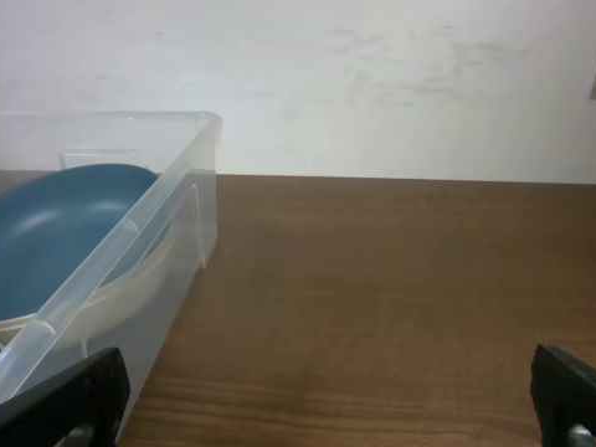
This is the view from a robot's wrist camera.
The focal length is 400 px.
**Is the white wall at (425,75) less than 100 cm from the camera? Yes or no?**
yes

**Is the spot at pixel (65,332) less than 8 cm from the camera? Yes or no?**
no

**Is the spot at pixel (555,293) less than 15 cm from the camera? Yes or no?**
no

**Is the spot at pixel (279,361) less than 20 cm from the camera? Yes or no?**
no

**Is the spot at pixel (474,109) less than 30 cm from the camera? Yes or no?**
no

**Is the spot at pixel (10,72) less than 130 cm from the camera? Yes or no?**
yes

